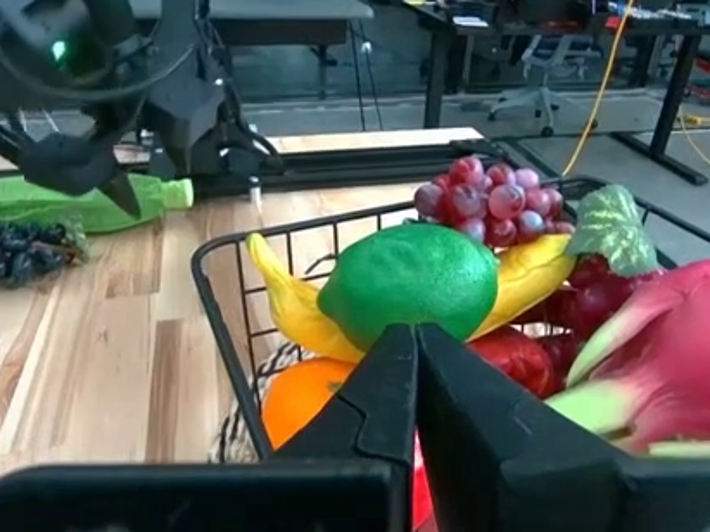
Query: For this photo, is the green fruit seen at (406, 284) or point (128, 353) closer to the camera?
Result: The green fruit seen at (406, 284).
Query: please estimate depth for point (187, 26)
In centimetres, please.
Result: Approx. 44.0 cm.
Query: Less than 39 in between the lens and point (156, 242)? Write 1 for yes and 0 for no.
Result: 1
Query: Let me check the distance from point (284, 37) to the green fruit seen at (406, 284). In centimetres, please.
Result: Approx. 77.7 cm.
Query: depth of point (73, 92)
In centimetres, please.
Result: Approx. 35.0 cm.
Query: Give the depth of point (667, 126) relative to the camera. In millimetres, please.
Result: Approx. 2875 mm.
